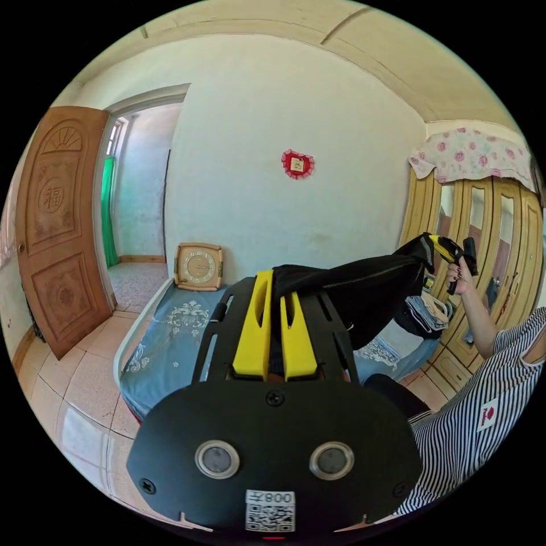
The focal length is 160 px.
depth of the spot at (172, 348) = 66.7 centimetres.
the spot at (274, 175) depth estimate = 108.4 centimetres.
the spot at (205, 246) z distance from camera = 115.0 centimetres.
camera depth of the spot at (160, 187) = 204.1 centimetres.
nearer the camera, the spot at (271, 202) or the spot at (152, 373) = The spot at (152, 373).
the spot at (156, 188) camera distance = 202.9 centimetres.
